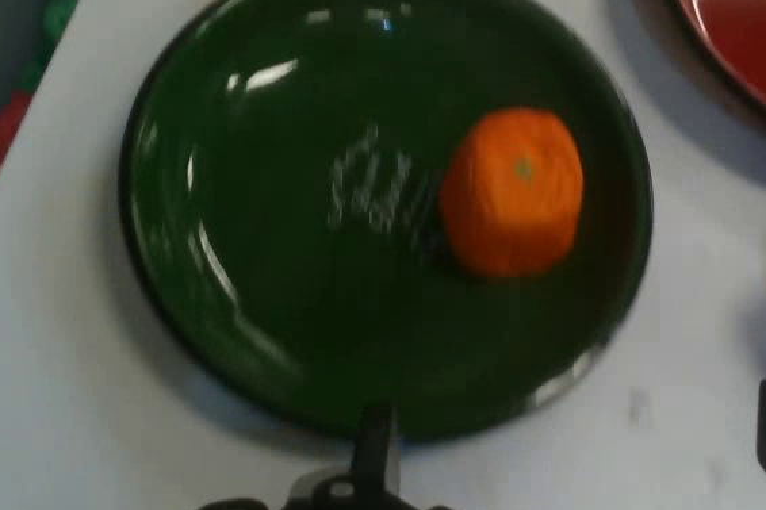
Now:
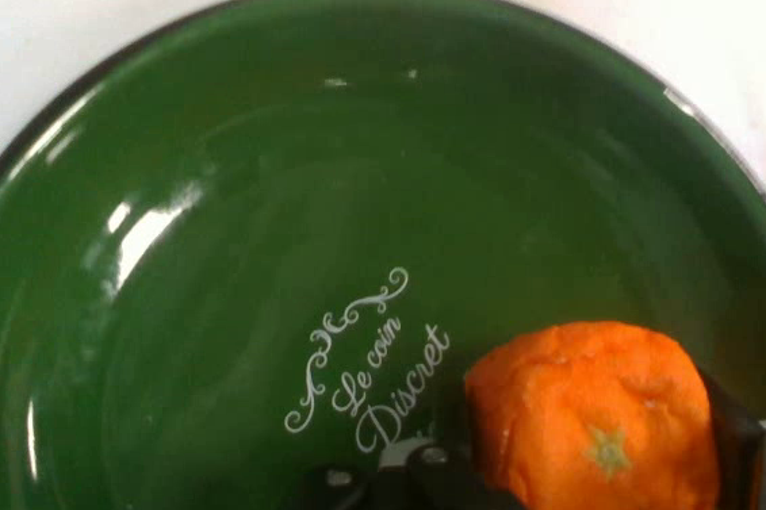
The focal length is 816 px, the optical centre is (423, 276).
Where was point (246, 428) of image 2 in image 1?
[306, 228]
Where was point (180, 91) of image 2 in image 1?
[222, 44]
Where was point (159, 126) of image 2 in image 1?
[214, 67]
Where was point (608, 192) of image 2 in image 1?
[483, 56]
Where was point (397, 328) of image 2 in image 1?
[378, 159]
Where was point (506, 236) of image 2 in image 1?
[429, 95]
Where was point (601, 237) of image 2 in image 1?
[486, 83]
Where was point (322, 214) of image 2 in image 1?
[317, 104]
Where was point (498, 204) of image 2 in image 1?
[420, 78]
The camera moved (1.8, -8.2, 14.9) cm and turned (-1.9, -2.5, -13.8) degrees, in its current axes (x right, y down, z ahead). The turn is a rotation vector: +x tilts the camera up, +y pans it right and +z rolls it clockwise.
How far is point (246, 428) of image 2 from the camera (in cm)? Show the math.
In image 1: (306, 228)
Lens distortion: small
Without the rotation = (306, 228) rotated by (1.9, 2.5, 13.8) degrees = (360, 179)
Parallax in y = 179 - 428 = -249 px
Pixels from centre = 179 - 276 = -97 px
Depth = (focal length * move down - pixels from centre * move ahead) / parallax = (816 * (-8.2) - (-97) * 14.9) / (-249) = (-6691.2 - (-1445.3)) / (-249) = -5245.9 / (-249) = 21.1 cm
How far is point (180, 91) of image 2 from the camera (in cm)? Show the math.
In image 1: (222, 44)
Lens distortion: small
Without the rotation = (222, 44) rotated by (1.9, 2.5, 13.8) degrees = (321, -21)
Parallax in x = 321 - 180 = 141 px
Pixels from centre = 321 - 423 = -102 px
Depth = (focal length * move right - pixels from centre * move ahead) / parallax = (816 * 1.8 - (-102) * 14.9) / 141 = (1468.8 - (-1519.8)) / 141 = 2988.6 / 141 = 21.2 cm
